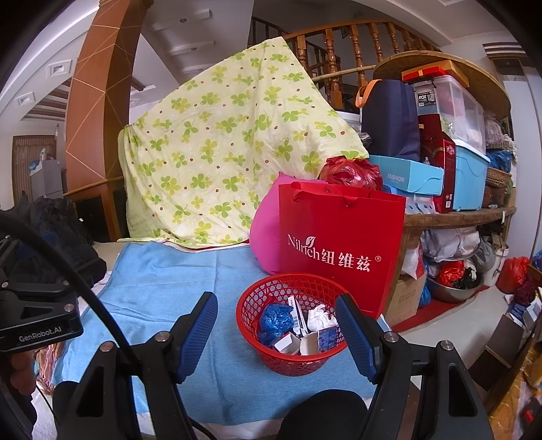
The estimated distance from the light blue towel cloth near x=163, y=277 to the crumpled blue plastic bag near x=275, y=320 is 23.3 inches.
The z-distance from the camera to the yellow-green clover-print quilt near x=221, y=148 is 45.3 inches.
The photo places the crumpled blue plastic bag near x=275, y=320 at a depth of 14.9 inches.
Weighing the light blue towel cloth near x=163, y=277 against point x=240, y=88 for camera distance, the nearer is the light blue towel cloth near x=163, y=277.
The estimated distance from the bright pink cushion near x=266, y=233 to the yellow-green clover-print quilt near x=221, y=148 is 28.7 inches.
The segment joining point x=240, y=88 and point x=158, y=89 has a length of 139.9 inches.
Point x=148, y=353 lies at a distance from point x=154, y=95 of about 196.8 inches.
